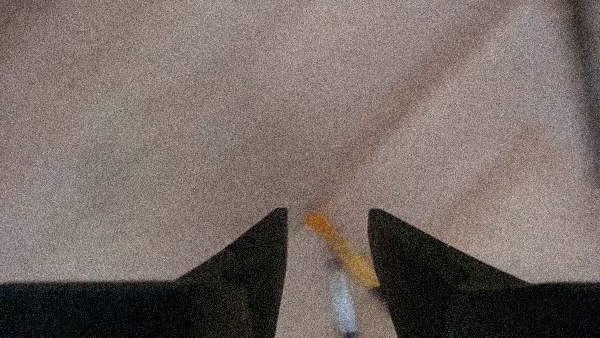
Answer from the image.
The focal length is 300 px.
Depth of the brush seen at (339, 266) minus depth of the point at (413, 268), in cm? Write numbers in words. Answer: Seven centimetres
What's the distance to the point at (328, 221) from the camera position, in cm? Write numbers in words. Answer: Fourteen centimetres
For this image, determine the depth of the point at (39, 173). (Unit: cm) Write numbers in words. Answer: Eleven centimetres
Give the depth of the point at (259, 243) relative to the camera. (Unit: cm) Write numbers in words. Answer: Eight centimetres
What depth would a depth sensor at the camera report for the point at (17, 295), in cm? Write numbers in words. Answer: Four centimetres
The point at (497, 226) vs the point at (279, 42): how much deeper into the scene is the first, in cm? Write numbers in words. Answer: Three centimetres
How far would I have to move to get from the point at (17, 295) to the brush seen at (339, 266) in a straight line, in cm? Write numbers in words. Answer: Twelve centimetres
